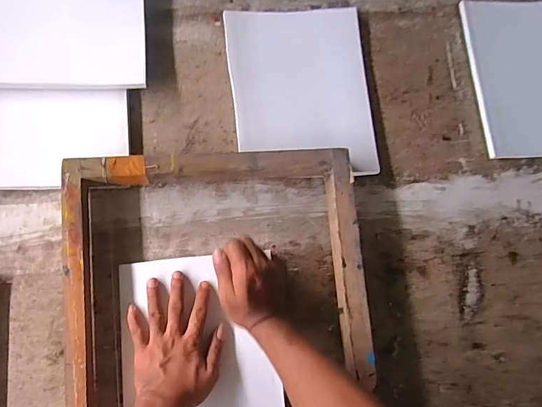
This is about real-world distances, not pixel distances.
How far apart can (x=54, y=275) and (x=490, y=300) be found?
637mm

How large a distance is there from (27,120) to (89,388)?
0.38 metres

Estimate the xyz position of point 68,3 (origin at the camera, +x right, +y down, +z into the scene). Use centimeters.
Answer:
(-30.2, -29.2, 60.6)

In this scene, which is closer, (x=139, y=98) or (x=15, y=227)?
(x=15, y=227)

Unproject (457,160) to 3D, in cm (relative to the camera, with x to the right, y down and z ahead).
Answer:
(28.5, -6.2, 67.6)

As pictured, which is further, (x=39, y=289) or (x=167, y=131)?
(x=167, y=131)

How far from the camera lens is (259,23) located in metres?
0.66

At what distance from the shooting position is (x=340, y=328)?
0.57 metres

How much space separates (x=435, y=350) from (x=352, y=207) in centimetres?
24.2

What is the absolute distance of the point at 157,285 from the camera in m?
0.54

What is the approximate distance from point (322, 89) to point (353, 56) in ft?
0.23

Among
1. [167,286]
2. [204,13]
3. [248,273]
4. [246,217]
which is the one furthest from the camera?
[204,13]

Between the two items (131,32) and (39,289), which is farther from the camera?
(131,32)

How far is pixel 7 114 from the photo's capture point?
22.06 inches

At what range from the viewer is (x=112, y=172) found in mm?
539

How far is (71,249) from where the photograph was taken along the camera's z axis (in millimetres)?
501

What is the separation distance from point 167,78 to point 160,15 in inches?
3.90

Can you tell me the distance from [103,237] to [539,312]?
65.3 cm

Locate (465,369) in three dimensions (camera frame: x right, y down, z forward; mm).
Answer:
(282, 246, 605)

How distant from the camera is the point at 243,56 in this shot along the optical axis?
649mm

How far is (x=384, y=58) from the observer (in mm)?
698

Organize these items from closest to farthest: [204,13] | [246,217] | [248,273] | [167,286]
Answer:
[248,273]
[167,286]
[246,217]
[204,13]

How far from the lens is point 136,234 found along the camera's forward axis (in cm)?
57.3
